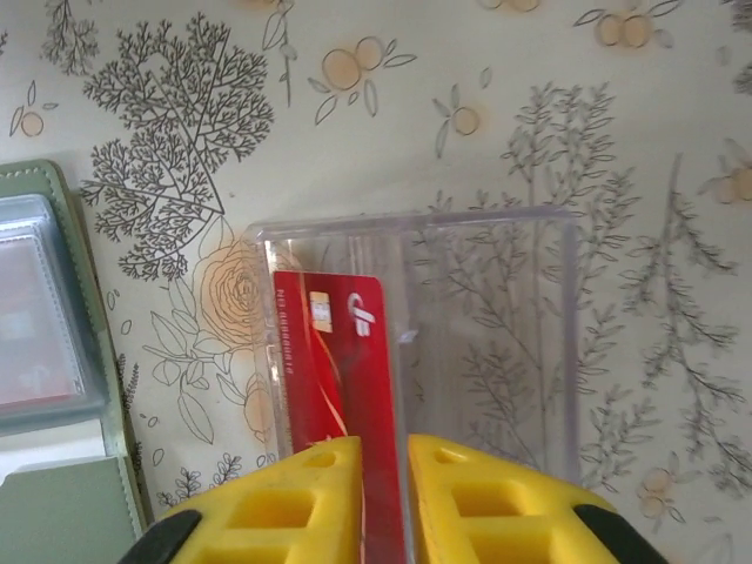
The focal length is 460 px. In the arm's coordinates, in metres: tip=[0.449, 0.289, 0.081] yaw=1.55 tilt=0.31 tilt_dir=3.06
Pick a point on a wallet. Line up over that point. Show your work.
Wallet: at (72, 511)
Going straight down, the gripper lands at: (378, 361)
Error right in the picture ~ -0.108 m
Error up in the picture ~ -0.051 m
Picture right, in the arm's axes = (cos(yaw), sin(yaw)) = (cos(1.55), sin(1.55)) = (0.021, 1.000)
Picture up, in the arm's axes = (-sin(yaw), cos(yaw)) = (-1.000, 0.021)
Move = error right * picture right + error up * picture up = -0.108 * (0.021, 1.000) + (-0.051) * (-1.000, 0.021) = (0.049, -0.109) m
New position = tip + move = (0.449, 0.289) + (0.049, -0.109) = (0.498, 0.180) m
Length of the move = sqrt(0.049**2 + (-0.109)**2) = 0.120 m
Lined up before moving (within 0.02 m)? 0.120 >= 0.02, so no
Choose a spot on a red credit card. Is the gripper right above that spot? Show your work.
Red credit card: at (333, 314)
Going straight down, the gripper lands at: (378, 361)
Error right in the picture ~ -0.013 m
Error up in the picture ~ 0.025 m
Picture right, in the arm's axes = (cos(yaw), sin(yaw)) = (cos(1.55), sin(1.55)) = (0.021, 1.000)
Picture up, in the arm's axes = (-sin(yaw), cos(yaw)) = (-1.000, 0.021)
Move = error right * picture right + error up * picture up = -0.013 * (0.021, 1.000) + 0.025 * (-1.000, 0.021) = (-0.025, -0.012) m
New position = tip + move = (0.449, 0.289) + (-0.025, -0.012) = (0.424, 0.277) m
Length of the move = sqrt((-0.025)**2 + (-0.012)**2) = 0.028 m
Lined up (within 0.02 m)? 0.028 >= 0.02, so no
